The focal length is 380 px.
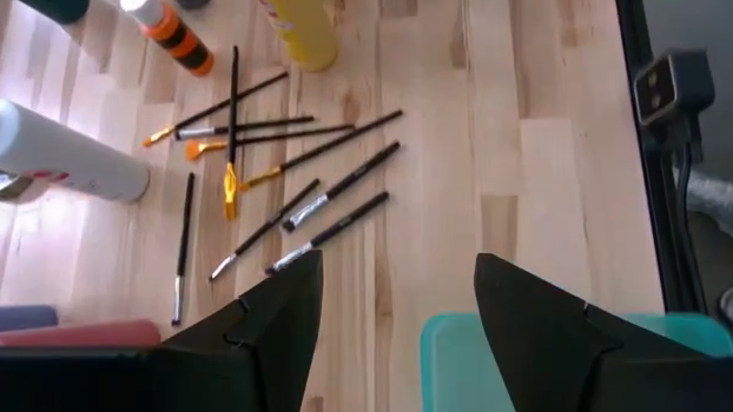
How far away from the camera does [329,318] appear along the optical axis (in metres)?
0.335

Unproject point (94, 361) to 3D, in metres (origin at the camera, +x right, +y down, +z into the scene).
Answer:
(-0.025, 0.014, 0.035)

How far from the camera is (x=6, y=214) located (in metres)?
0.418

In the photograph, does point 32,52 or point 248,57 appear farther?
point 32,52

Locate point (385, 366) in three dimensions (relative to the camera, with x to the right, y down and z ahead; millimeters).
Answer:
(16, 135, 318)

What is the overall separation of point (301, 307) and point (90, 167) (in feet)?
1.110

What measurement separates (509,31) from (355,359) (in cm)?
33.8

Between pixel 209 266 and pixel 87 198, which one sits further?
pixel 87 198

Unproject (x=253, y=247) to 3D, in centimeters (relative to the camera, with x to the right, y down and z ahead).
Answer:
(-10.7, 4.0, 36.2)

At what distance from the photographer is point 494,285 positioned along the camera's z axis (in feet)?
0.301

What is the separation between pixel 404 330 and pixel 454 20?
30.1cm

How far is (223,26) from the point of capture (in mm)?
426

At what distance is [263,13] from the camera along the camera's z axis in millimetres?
421

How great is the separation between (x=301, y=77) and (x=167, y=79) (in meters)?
0.156

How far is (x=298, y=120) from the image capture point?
1.248 ft

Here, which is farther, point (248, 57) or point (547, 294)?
point (248, 57)

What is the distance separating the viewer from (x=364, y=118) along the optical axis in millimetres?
373

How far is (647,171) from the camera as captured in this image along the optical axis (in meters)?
0.318

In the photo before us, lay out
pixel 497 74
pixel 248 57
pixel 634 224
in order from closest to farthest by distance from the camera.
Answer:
pixel 634 224 → pixel 497 74 → pixel 248 57

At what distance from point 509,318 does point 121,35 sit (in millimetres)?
536

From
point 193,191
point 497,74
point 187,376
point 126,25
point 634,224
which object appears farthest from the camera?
point 126,25

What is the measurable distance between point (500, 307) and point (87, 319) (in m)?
0.430

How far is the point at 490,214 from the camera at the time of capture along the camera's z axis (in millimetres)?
332
